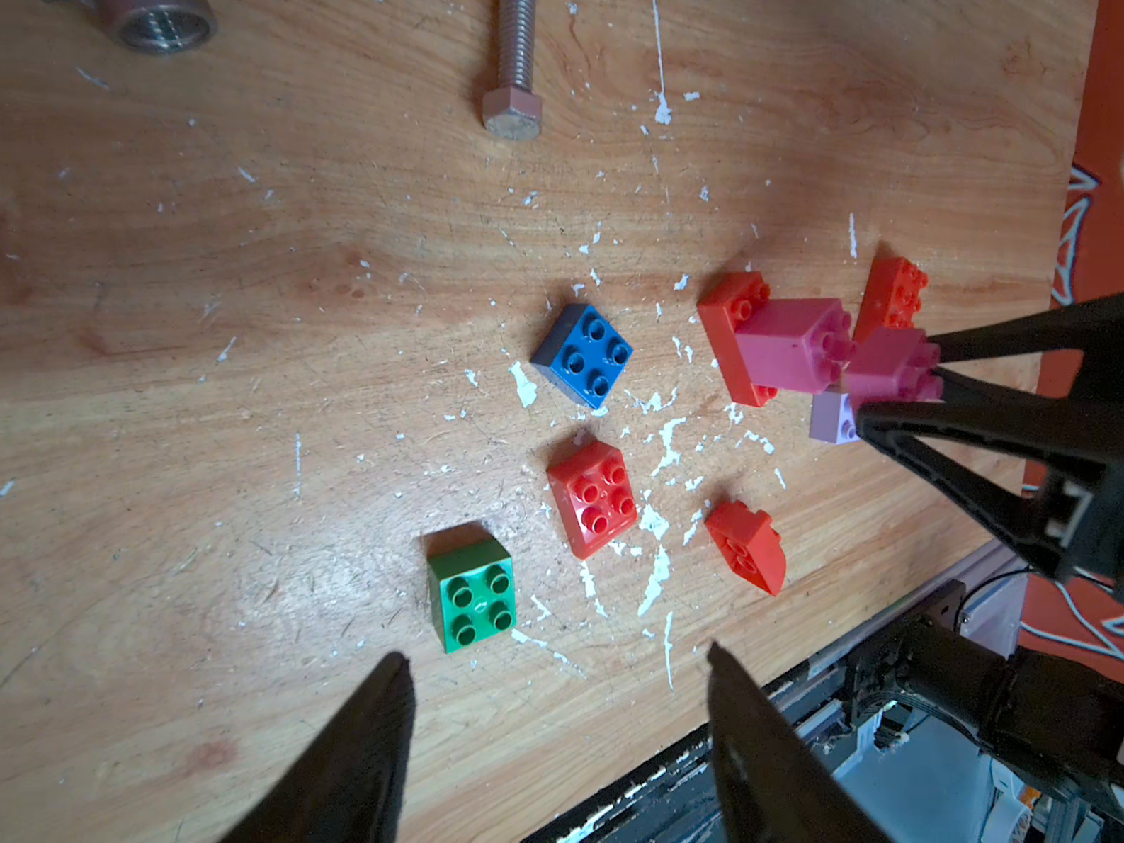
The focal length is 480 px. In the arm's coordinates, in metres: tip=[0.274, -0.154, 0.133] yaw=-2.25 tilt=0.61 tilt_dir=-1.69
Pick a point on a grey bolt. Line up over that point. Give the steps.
Grey bolt: pixel (513, 109)
Going straight down, the gripper lands at: (406, 497)
Error right in the image ≈ 0.039 m
Error up in the image ≈ 0.136 m
Image right, in the arm's axes = (cos(yaw), sin(yaw)) = (cos(-2.25), sin(-2.25)) = (-0.628, -0.778)
Image up, in the arm's axes = (-sin(yaw), cos(yaw)) = (0.778, -0.628)
Move = error right × image right + error up × image up = 0.039 × (-0.628, -0.778) + 0.136 × (0.778, -0.628) = (0.081, -0.116) m
Target = tip + move = (0.274, -0.154) + (0.081, -0.116) = (0.355, -0.270) m
Distance to move = √(0.081² + (-0.116)²) = 0.141 m
Lined up before the move (within 0.02 m)? 0.141 ≥ 0.02, so no
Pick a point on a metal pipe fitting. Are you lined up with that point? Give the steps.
Metal pipe fitting: pixel (159, 23)
Going straight down, the gripper lands at: (406, 497)
Error right in the image ≈ -0.062 m
Error up in the image ≈ 0.142 m
Image right, in the arm's axes = (cos(yaw), sin(yaw)) = (cos(-2.25), sin(-2.25)) = (-0.628, -0.778)
Image up, in the arm's axes = (-sin(yaw), cos(yaw)) = (0.778, -0.628)
Move = error right × image right + error up × image up = -0.062 × (-0.628, -0.778) + 0.142 × (0.778, -0.628) = (0.149, -0.041) m
Target = tip + move = (0.274, -0.154) + (0.149, -0.041) = (0.423, -0.195) m
Distance to move = √(0.149² + (-0.041)²) = 0.155 m
Lined up (within 0.02 m)? 0.155 ≥ 0.02, so no
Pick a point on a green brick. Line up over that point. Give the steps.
Green brick: pixel (462, 572)
Going straight down, the gripper lands at: (406, 497)
Error right in the image ≈ 0.017 m
Error up in the image ≈ -0.027 m
Image right, in the arm's axes = (cos(yaw), sin(yaw)) = (cos(-2.25), sin(-2.25)) = (-0.628, -0.778)
Image up, in the arm's axes = (-sin(yaw), cos(yaw)) = (0.778, -0.628)
Move = error right × image right + error up × image up = 0.017 × (-0.628, -0.778) + (-0.027) × (0.778, -0.628) = (-0.032, 0.004) m
Target = tip + move = (0.274, -0.154) + (-0.032, 0.004) = (0.242, -0.150) m
Distance to move = √((-0.032)² + 0.004²) = 0.032 m
Lined up before the move (within 0.02 m)? 0.032 ≥ 0.02, so no
